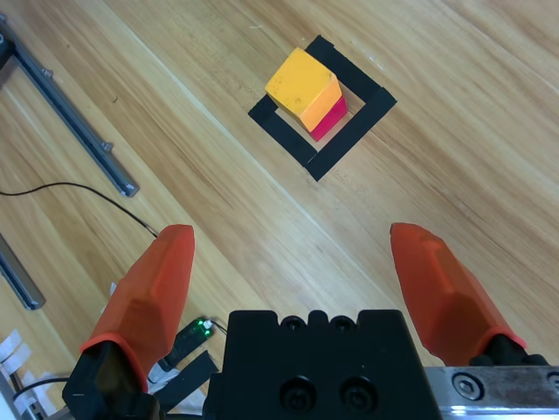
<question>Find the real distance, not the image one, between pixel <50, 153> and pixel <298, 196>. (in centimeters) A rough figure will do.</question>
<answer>32</answer>
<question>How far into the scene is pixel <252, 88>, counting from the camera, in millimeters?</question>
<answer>349</answer>
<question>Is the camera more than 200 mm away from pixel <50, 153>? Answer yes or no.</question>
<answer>Yes</answer>
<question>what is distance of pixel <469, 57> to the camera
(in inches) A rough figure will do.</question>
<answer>12</answer>
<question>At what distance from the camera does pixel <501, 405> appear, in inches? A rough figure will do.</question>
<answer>3</answer>
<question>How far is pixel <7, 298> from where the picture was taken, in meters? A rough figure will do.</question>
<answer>0.43</answer>
